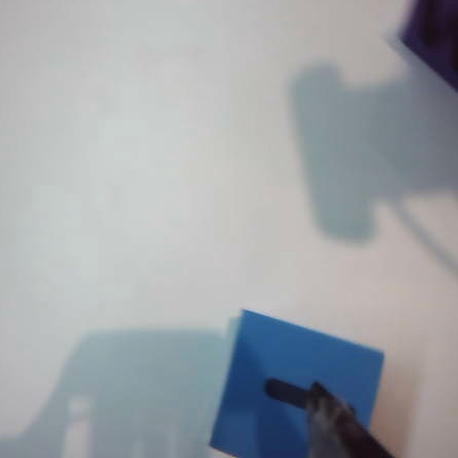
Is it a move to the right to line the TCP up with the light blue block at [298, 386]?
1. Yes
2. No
1.
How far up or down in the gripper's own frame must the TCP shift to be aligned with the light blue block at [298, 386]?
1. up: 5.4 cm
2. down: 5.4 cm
2.
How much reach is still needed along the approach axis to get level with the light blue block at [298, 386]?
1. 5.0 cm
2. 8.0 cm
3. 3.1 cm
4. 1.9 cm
1.
